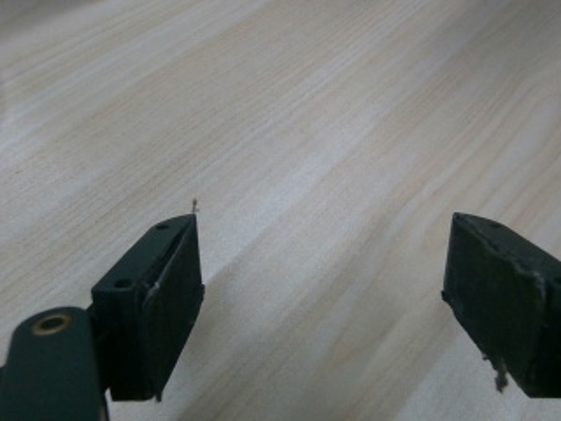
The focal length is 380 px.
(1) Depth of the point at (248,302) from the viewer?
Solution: Roughly 0.115 metres.
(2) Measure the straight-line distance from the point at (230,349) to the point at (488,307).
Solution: Roughly 0.068 metres.
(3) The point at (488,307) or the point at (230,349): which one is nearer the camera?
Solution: The point at (488,307).
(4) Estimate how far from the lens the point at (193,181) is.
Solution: Roughly 0.133 metres.
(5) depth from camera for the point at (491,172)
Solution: Roughly 0.143 metres.
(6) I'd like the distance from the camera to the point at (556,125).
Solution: Roughly 0.156 metres.
